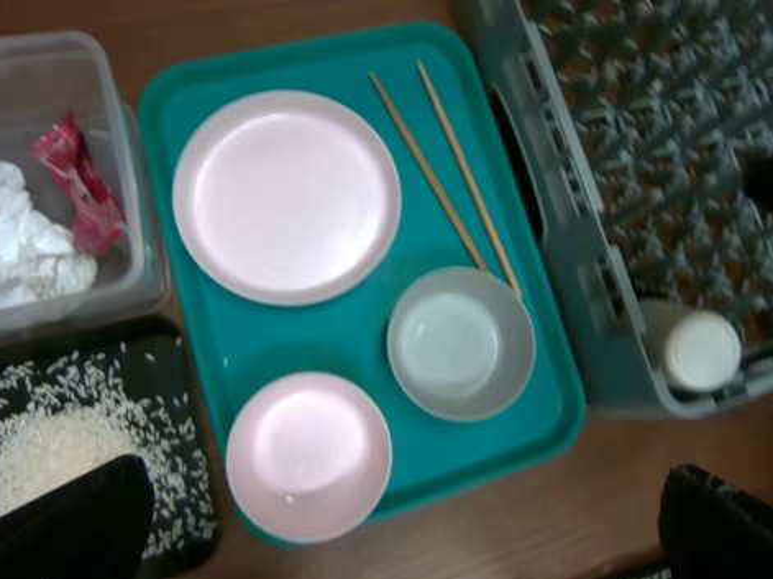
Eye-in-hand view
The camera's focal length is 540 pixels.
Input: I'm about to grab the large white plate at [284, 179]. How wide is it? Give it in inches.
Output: It's about 7.2 in across.
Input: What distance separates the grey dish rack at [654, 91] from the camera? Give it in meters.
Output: Estimated at 0.514 m.
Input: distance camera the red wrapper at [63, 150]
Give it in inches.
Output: I'd estimate 16.2 in.
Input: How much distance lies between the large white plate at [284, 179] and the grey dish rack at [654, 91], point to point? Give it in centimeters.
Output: About 36.3 cm.
